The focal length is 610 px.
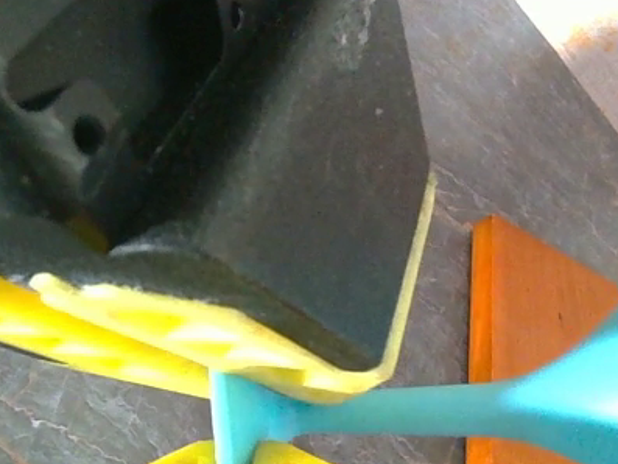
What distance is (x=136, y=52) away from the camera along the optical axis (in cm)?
5.5

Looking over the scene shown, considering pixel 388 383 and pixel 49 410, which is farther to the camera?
pixel 388 383

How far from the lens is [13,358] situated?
23.0 centimetres

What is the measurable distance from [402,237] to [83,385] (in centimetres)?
20.1

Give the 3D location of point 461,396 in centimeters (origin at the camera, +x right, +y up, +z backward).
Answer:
(2.7, -2.9, -11.0)

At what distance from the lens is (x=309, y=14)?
0.226 ft

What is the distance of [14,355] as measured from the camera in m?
0.231

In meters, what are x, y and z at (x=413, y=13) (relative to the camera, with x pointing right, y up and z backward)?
(0.084, 0.178, -0.508)

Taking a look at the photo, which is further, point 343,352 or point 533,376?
point 533,376

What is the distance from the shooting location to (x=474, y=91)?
1.656 ft

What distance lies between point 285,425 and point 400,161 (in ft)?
0.157

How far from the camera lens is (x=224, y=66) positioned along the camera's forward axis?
6.3 cm

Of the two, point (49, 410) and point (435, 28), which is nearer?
point (49, 410)

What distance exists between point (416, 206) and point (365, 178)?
15 mm

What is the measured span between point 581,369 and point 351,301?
6.0 cm

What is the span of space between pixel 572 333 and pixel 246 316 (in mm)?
382

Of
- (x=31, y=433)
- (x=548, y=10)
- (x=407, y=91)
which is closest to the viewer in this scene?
(x=407, y=91)

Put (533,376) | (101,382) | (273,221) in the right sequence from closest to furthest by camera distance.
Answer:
(273,221)
(533,376)
(101,382)

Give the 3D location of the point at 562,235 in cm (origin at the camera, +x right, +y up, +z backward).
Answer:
(19.0, -0.3, -47.9)

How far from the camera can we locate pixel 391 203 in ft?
0.254

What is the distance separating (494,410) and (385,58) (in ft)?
0.211

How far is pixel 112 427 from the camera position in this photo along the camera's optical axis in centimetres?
23.9

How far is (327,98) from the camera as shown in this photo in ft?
0.214
